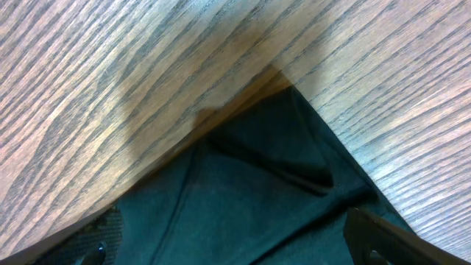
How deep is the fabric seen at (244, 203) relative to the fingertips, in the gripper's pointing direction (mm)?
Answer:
50 mm
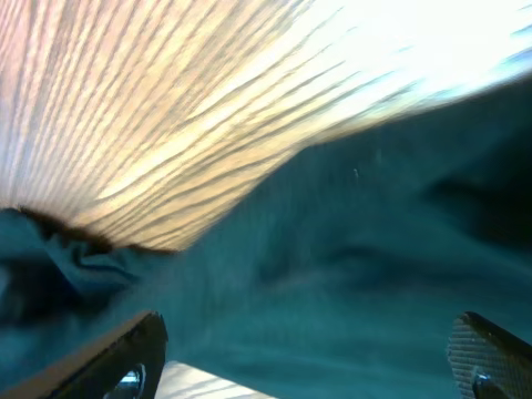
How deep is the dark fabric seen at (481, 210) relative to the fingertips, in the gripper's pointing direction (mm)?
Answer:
54 mm
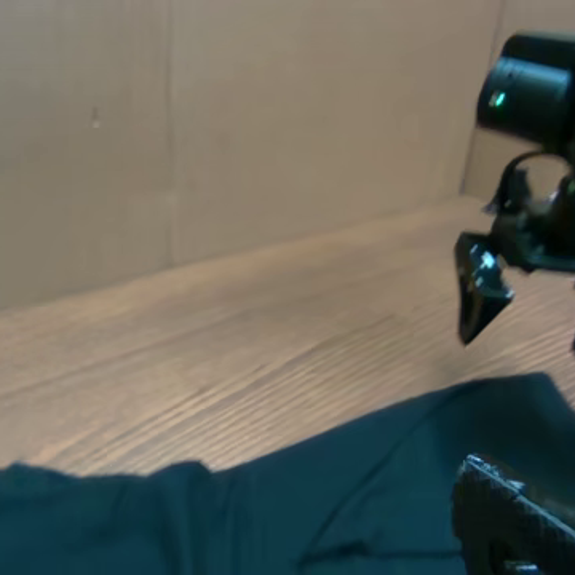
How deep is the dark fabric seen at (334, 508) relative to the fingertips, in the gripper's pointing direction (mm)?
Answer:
210 mm
